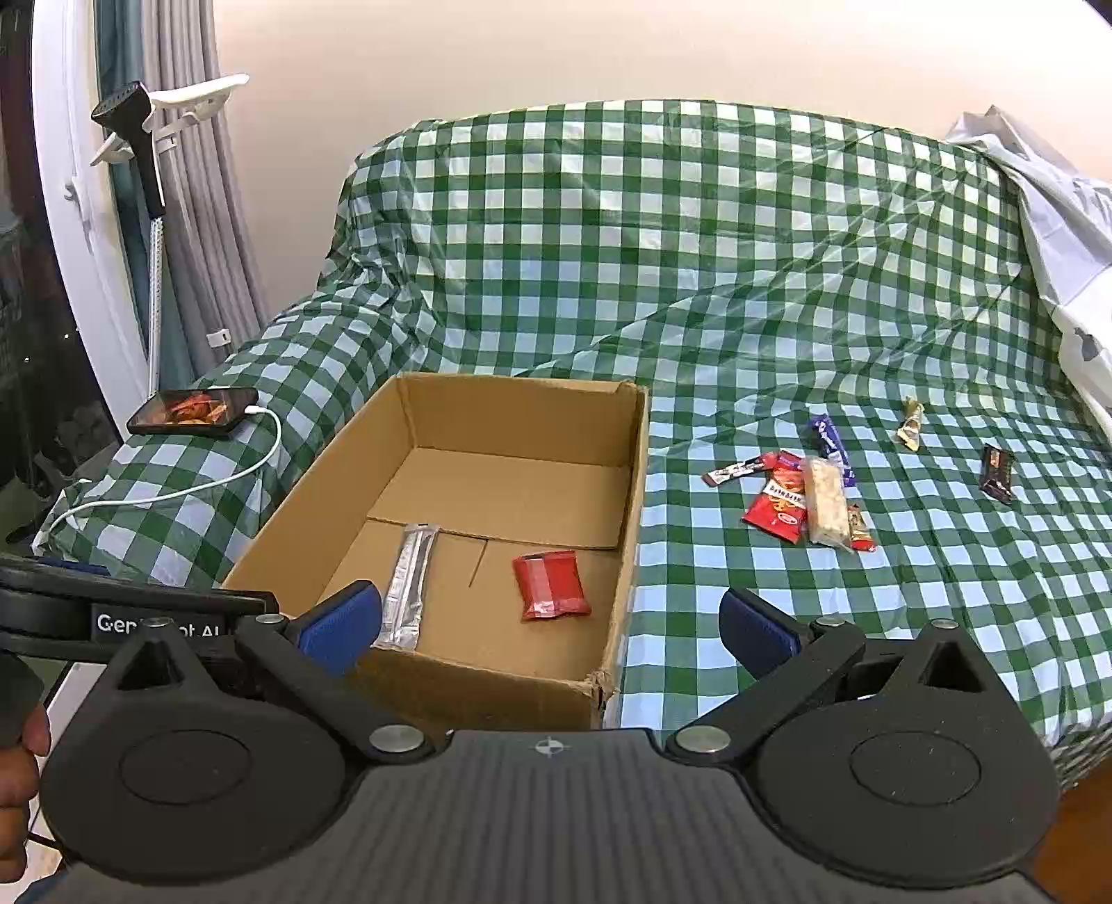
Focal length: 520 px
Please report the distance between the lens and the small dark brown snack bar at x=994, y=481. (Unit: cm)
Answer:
50.8 cm.
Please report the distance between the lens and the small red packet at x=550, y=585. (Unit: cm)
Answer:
43.6 cm.
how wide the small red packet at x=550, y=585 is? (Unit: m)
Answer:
0.052 m.
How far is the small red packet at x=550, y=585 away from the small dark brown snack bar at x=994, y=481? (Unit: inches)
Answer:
23.8 in.
